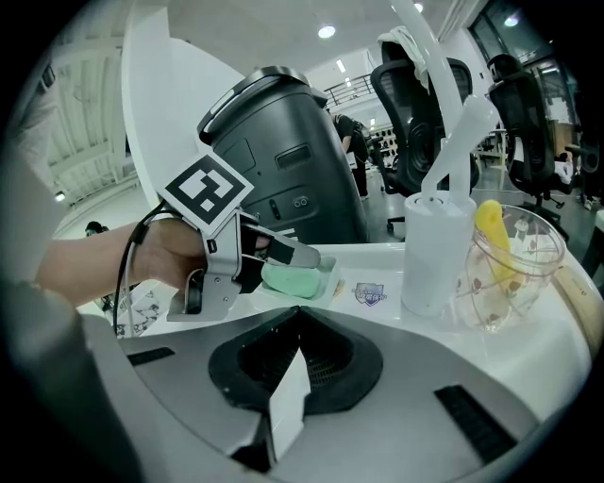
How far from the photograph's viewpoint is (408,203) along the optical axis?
9.6cm

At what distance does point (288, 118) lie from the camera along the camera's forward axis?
1.276ft

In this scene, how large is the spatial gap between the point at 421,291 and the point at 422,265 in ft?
0.10

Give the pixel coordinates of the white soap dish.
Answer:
(328,273)

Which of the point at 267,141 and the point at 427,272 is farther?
the point at 267,141

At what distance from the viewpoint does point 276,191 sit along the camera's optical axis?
0.52 metres

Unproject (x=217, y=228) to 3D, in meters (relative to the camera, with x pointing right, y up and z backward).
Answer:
(-0.068, 0.008, -0.105)

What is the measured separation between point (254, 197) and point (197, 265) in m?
0.51

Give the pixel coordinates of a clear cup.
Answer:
(510, 264)

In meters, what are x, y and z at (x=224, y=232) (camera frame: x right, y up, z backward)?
(-0.064, 0.005, -0.110)

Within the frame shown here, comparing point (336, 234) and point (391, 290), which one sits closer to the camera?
point (391, 290)

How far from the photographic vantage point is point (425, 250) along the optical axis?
87mm

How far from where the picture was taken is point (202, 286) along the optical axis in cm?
11.2

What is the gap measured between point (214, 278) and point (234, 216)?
0.197 ft

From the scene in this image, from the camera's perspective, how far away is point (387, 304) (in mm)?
144

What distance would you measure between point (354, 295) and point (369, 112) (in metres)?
6.01

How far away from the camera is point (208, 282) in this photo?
112mm

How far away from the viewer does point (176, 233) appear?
0.335 ft

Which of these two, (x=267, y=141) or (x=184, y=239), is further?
(x=267, y=141)
